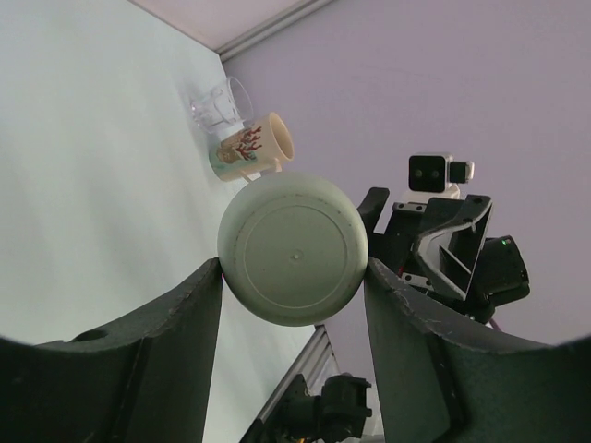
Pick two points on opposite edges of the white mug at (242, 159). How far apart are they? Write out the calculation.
Actual span ≈ 16.0 cm
Opposite edges: (217, 175), (289, 133)
Apparent span = sqrt((289 - 217)^2 + (175 - 133)^2) = 83 px
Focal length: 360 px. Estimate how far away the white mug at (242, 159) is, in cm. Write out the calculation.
Distance = focal length * actual span / apparent span = 360 * 16.0 / 83 = 69.4 cm
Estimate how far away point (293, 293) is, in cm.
13.4
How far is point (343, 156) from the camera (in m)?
0.842
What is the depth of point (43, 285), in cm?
32.8
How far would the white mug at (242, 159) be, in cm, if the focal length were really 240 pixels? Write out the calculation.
Distance = focal length * actual span / apparent span = 240 * 16.0 / 83 = 46.3 cm
